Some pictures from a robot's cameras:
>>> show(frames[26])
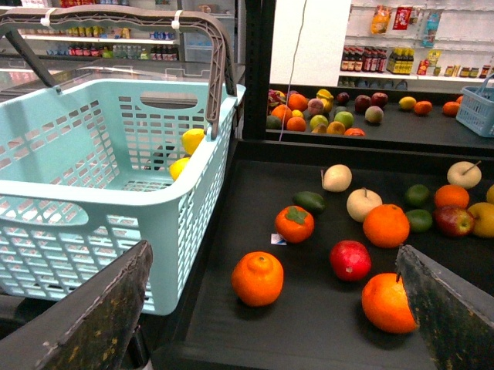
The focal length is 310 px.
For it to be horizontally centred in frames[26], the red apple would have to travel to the left.
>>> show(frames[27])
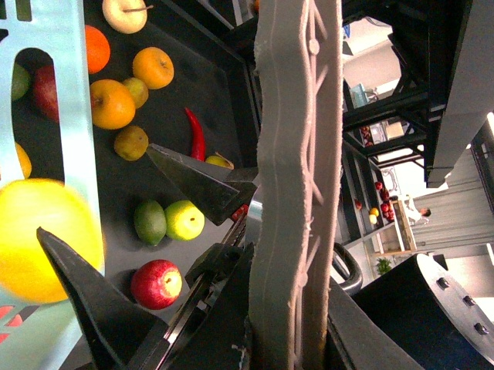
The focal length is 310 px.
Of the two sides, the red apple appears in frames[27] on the left.
